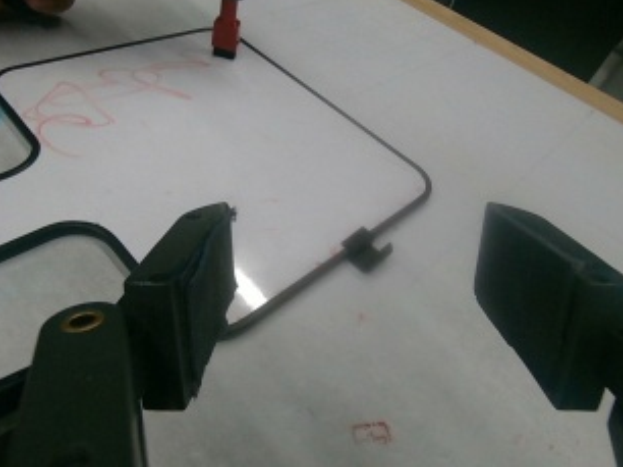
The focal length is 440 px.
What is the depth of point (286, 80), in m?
0.295
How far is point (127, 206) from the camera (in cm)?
19.5
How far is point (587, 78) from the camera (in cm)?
143.1
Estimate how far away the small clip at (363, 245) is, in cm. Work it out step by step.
Real size ≈ 1.8 cm
Endpoints: (352, 234), (379, 261)
Size in pixels = √((379 − 352)² + (261 − 234)²) = 38 px
Depth = focal length × real size / size in pixels = 440 × 1.8 / 38 = 20.8 cm
